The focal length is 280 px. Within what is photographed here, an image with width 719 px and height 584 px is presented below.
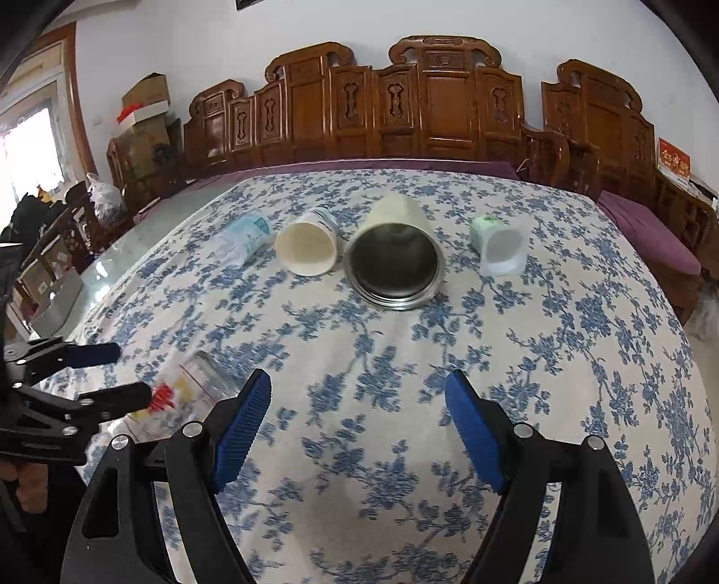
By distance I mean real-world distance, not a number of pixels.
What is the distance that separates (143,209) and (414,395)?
6.072 feet

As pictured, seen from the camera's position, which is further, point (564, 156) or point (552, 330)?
point (564, 156)

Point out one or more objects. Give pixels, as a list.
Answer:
- red card (673,163)

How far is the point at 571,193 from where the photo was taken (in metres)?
0.494

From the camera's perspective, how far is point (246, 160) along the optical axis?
1419 mm

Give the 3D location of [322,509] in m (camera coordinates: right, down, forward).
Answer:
(-0.023, 0.135, 0.143)

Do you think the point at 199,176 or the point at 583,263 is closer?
the point at 583,263

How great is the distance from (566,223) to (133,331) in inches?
28.44

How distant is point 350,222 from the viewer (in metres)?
0.429

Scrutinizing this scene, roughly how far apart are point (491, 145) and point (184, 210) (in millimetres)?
1228

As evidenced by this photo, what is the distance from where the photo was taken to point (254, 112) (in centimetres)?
125.3

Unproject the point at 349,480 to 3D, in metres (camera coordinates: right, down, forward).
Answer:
(-0.005, 0.119, 0.158)

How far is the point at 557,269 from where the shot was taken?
29.0 centimetres

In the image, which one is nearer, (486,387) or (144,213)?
(486,387)

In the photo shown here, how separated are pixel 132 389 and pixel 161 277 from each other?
0.351m

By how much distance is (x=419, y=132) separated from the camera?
1.071 meters

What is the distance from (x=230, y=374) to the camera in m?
0.233

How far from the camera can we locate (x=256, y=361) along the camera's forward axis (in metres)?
0.242
